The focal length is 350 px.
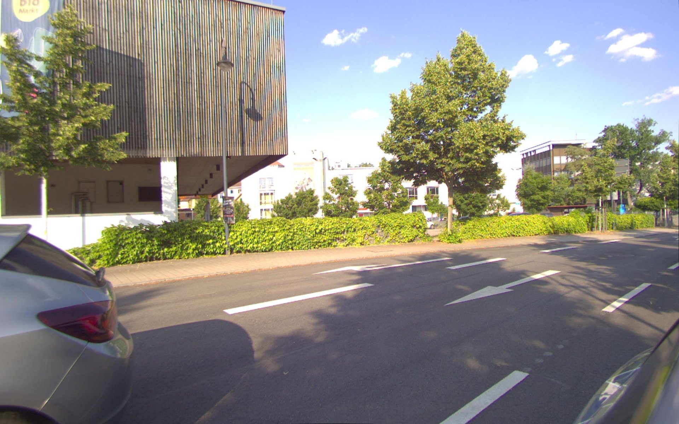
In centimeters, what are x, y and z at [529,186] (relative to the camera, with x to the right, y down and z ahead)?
(1842, -198, 3320)

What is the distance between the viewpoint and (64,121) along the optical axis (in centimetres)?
699

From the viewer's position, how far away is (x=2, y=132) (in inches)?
252

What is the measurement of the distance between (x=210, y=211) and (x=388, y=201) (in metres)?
51.7

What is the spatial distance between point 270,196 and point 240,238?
227 ft

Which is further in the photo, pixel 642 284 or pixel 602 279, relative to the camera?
pixel 602 279

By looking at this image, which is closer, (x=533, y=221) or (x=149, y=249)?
(x=149, y=249)

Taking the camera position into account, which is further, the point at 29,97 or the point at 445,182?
the point at 445,182

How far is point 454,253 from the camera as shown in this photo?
11.8 m

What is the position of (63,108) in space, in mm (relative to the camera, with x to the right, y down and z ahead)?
(-6104, -2156, 7894)

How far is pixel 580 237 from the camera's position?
58.5ft

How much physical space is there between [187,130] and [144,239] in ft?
13.4

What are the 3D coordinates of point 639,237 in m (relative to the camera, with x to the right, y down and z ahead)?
(15.73, 1.49, 18.15)

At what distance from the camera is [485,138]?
1424cm

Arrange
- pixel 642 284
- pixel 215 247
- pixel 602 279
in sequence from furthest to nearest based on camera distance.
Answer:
1. pixel 215 247
2. pixel 602 279
3. pixel 642 284

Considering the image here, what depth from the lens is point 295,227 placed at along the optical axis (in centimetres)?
1265

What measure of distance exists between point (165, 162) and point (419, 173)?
1189cm

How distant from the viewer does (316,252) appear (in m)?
11.7

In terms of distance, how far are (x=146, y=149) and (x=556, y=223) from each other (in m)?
20.8

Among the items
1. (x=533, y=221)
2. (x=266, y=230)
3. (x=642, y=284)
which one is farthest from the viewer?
(x=533, y=221)

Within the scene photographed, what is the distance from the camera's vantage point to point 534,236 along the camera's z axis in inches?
722

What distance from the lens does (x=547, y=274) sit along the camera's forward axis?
8.02m

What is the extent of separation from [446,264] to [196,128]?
9.24 meters
